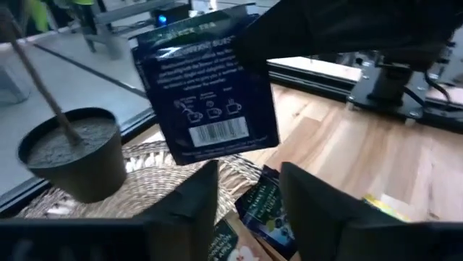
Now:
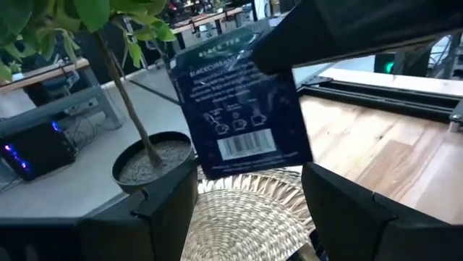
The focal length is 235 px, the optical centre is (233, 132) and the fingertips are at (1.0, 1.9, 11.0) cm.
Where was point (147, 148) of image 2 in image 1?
[64, 126]
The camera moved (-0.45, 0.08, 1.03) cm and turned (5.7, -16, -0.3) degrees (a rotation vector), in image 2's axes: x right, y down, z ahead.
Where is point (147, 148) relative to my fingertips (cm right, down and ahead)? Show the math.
In image 1: (64, 126)
Lens distortion: small
Without the rotation = (64, 126) rotated by (-5.7, 16, 0.3) degrees = (149, 148)
Shift in x = 149 - 147 = 2 px, too small to triangulate
Depth by eye ~ 32.5 cm
Right of the camera = (x - centre x) * depth / focal length = (147 - 233) * 32.5 / 235 = -11.9 cm
Down from the camera = (y - centre y) * depth / focal length = (148 - 132) * 32.5 / 235 = 2.2 cm
From the fingertips = (right, down, depth) - fingertips = (-11.9, 2.2, 32.5) - (1.0, 1.9, 11.0) = (-12.9, 0.3, 21.5) cm
Would the fingertips close on that exact spot? no
